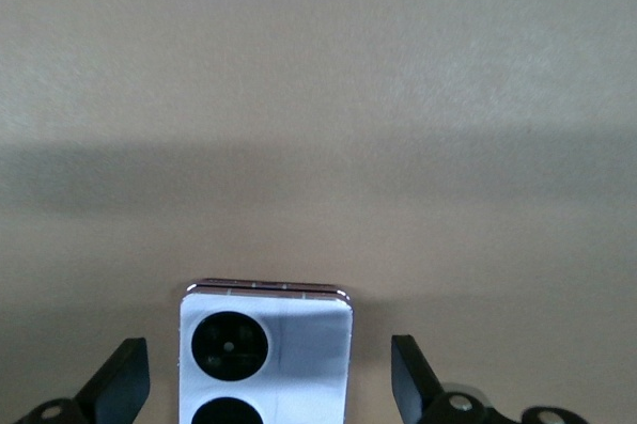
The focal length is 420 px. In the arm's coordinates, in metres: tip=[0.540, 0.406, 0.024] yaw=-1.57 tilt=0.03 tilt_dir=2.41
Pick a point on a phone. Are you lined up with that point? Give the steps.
Phone: pixel (265, 350)
Spot straight below the gripper: (272, 332)
Gap right in the image ≈ -0.003 m
Gap up in the image ≈ -0.008 m
Image right, in the arm's axes = (cos(yaw), sin(yaw)) = (cos(-1.57), sin(-1.57)) = (0.001, -1.000)
Image up, in the arm's axes = (-sin(yaw), cos(yaw)) = (1.000, 0.001)
Move = gap right × image right + gap up × image up = -0.003 × (0.001, -1.000) + (-0.008) × (1.000, 0.001) = (-0.008, 0.003) m
Goal = tip + move = (0.540, 0.406) + (-0.008, 0.003) = (0.532, 0.409) m
Length of the move = √((-0.008)² + 0.003²) = 0.009 m
Lined up (within 0.02 m)? 0.009 < 0.02, so yes
